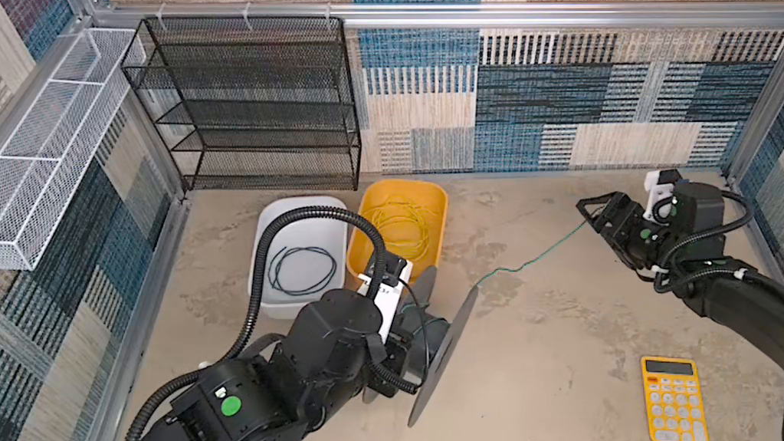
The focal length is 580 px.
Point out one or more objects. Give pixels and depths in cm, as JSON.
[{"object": "white wire mesh basket", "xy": [8, 218], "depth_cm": 71.6}, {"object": "black wire shelf rack", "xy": [245, 103], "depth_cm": 112.3}]
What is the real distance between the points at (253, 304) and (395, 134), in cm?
72.4
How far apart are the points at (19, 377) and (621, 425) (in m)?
0.862
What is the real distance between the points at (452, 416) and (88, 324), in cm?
60.4
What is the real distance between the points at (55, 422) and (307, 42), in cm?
71.9
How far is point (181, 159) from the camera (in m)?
1.223
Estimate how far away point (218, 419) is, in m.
0.444
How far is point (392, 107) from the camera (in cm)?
115.0
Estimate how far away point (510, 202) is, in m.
1.226
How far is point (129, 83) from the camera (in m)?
0.896
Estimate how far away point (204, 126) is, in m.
1.156
